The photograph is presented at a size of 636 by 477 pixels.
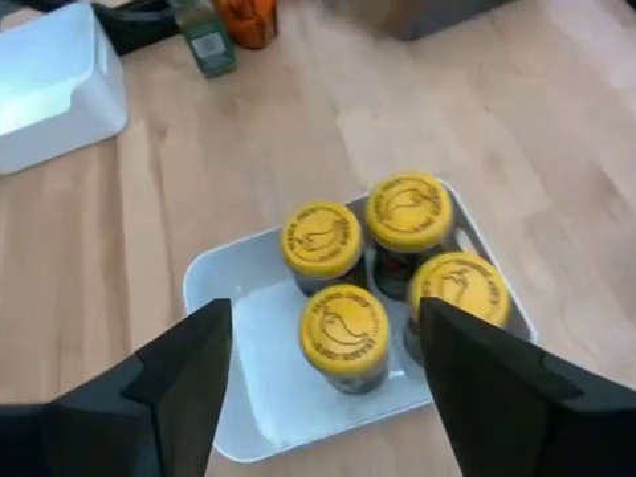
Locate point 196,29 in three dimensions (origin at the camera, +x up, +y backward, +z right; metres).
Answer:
(0.213, -0.429, -0.124)

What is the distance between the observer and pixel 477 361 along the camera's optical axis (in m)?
0.080

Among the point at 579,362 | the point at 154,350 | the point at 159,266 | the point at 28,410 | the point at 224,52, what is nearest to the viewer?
the point at 28,410

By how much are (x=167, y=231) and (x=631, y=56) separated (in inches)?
17.96

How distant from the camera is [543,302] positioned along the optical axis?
330 millimetres

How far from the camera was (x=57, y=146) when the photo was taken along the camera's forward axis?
18.00 inches

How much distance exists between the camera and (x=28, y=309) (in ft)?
1.290

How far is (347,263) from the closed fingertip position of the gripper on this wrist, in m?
0.137

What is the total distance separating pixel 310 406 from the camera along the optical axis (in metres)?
0.318

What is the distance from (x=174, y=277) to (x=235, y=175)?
0.382ft

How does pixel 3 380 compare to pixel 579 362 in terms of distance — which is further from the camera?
pixel 3 380

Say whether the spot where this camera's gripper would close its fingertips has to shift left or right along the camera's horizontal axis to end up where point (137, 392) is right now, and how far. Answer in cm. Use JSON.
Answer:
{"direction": "left", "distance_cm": 2.7}

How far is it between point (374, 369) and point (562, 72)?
1.145 feet

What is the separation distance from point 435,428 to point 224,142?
32.5 centimetres

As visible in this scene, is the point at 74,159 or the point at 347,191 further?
the point at 74,159

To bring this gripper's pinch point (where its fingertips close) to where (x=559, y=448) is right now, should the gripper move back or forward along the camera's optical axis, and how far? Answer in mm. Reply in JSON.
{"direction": "back", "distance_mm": 48}

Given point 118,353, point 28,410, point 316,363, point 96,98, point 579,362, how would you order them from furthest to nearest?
1. point 96,98
2. point 118,353
3. point 579,362
4. point 316,363
5. point 28,410

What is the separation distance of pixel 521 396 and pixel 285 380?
0.280m

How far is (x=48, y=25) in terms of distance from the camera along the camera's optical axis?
45.9cm

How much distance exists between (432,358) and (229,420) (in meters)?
0.213

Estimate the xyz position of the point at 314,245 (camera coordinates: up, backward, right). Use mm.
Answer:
(-4, -253, -3)

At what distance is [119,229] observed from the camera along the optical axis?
416mm

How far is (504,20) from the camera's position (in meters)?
0.454

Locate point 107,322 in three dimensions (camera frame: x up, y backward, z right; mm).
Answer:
(-76, -375, -191)

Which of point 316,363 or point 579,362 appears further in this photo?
point 579,362

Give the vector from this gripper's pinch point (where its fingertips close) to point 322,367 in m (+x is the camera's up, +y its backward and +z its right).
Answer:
(-0.047, -0.113, 0.000)

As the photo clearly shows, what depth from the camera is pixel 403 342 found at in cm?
32.7
